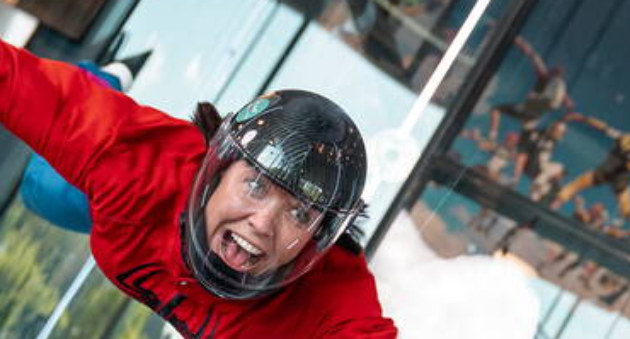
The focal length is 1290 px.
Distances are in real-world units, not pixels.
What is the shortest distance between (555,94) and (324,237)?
199 cm

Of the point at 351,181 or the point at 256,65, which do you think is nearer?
the point at 351,181

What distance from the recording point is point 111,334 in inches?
151

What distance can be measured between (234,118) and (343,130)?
0.20 m

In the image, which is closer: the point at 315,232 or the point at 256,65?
the point at 315,232

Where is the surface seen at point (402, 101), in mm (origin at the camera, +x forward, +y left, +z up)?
(3988, -267, 207)

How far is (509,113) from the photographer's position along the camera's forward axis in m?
4.08

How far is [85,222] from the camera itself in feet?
9.66

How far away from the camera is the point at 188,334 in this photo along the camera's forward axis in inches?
99.1

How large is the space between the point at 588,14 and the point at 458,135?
0.58 metres

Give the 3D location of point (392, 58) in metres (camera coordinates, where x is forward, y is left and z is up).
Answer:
(4.02, -0.24, 0.34)

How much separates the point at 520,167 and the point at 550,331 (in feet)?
1.71

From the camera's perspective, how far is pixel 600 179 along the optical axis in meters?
4.05

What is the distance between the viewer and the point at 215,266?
90.7 inches

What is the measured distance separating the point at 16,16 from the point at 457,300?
1624mm

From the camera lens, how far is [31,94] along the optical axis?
7.22 feet

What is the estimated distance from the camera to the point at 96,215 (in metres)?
2.39

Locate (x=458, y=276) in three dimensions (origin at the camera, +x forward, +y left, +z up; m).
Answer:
(3.96, -0.44, -0.33)

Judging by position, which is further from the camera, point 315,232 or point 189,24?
point 189,24

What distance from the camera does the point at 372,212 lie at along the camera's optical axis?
12.8ft

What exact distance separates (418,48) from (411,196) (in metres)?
0.46
